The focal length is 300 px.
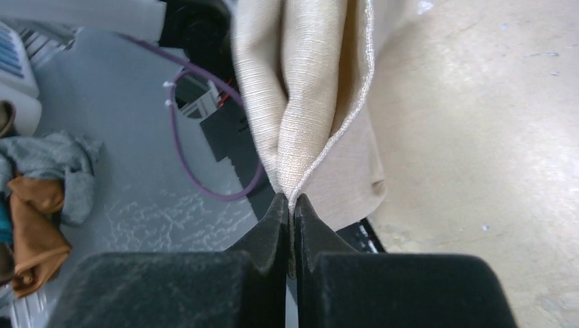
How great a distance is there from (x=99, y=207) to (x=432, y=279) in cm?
53.8

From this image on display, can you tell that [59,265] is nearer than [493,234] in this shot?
No

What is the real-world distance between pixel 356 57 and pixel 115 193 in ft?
1.46

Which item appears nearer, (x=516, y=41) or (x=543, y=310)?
(x=543, y=310)

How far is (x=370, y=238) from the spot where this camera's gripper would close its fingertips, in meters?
0.20

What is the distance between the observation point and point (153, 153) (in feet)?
1.44

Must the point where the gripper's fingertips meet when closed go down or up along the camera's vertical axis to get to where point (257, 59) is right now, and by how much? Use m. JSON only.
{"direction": "up", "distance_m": 0.067}

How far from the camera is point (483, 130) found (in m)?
0.30

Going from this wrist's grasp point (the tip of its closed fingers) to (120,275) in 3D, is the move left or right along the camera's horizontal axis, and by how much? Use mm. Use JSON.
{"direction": "left", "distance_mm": 18}

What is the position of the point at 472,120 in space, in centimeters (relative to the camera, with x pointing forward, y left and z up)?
(30.8, -18.6, 5.1)

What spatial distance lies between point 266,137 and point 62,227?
51.1 cm

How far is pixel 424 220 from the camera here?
312 millimetres

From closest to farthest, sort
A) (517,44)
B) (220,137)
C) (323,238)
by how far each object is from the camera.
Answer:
(323,238)
(517,44)
(220,137)

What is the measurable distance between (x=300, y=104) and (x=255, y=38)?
3.9cm

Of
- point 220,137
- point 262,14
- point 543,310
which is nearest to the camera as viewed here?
point 262,14

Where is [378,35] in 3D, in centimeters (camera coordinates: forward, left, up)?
(35.2, -10.0, 15.9)

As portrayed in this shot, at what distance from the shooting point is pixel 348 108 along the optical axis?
5.86 inches

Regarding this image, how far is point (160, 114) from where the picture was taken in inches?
17.50

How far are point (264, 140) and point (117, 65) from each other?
1.564 feet

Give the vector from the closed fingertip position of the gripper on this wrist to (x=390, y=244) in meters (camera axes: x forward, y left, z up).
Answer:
(0.170, -0.104, -0.066)

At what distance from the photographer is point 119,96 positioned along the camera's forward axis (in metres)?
0.48

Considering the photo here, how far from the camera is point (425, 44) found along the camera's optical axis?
0.33 m

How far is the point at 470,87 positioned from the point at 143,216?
45.2cm

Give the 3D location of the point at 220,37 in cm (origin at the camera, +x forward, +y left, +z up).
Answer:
(31.4, 8.0, 14.0)

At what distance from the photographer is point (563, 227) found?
27.1 cm

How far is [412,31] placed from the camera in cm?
34.1

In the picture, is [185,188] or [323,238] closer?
[323,238]
